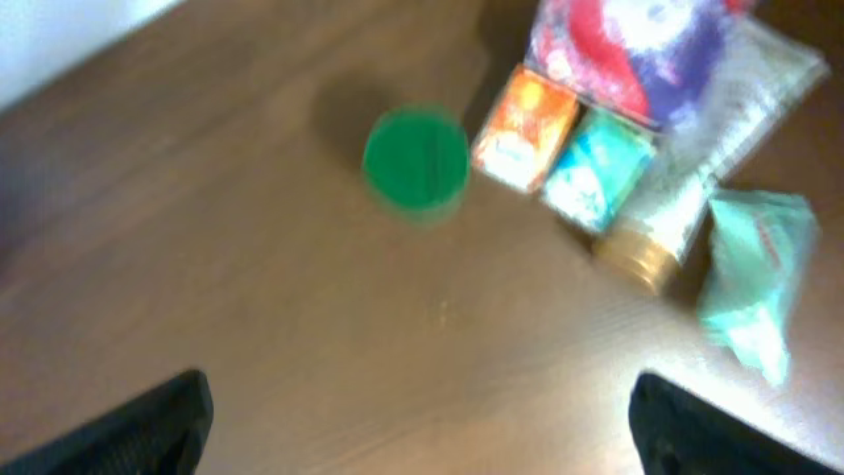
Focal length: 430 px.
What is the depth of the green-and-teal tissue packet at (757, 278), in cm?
31.7
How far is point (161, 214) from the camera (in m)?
0.370
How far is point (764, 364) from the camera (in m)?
0.308
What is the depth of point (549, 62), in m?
0.293
